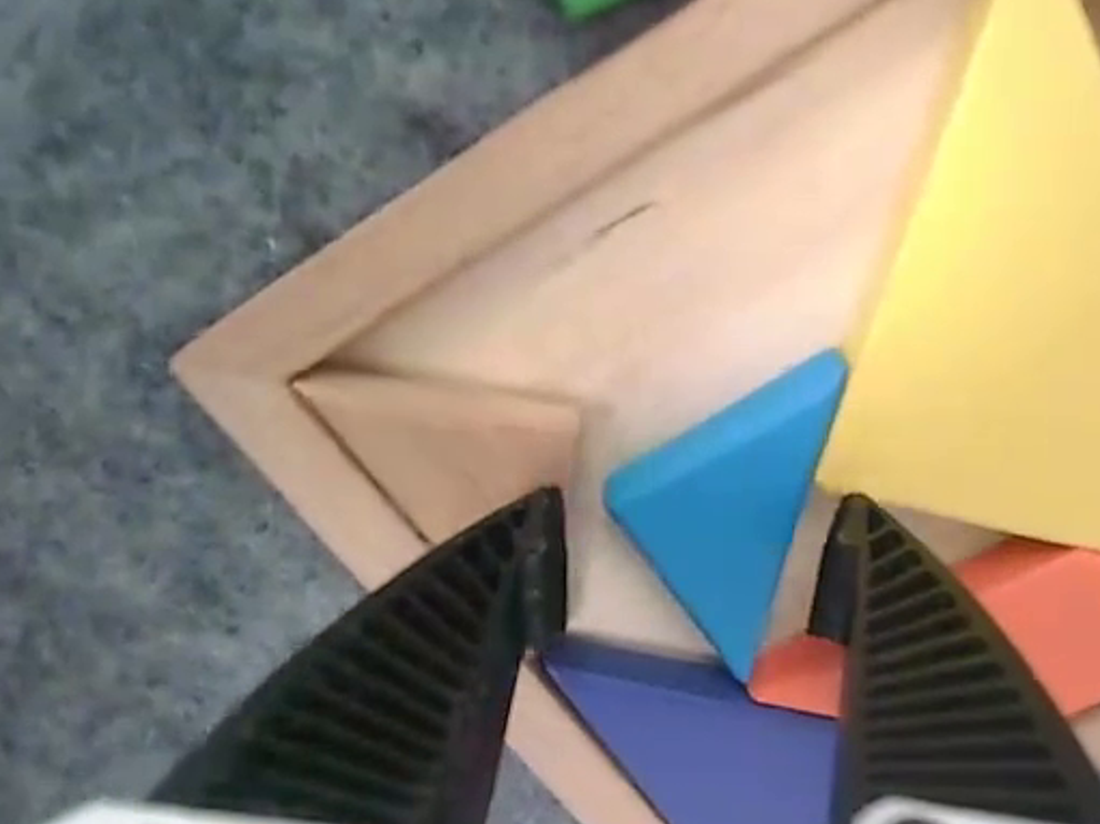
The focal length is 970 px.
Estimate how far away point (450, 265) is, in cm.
11.5
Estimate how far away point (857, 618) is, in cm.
10.2
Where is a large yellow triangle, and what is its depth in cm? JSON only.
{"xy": [1030, 330], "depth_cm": 11.8}
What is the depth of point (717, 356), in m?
0.124
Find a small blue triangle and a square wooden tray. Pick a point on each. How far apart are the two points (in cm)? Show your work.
Small blue triangle: at (728, 500), depth ~ 12.6 cm
Square wooden tray: at (362, 297), depth ~ 11.5 cm
Offset across the image ~ 5.1 cm
Depth offset = 12.6 - 11.5 = 1.1 cm
Straight-line distance = sqrt(offset across the image**2 + depth offset**2) = sqrt(5.1**2 + 1.1**2) = 5.2 cm
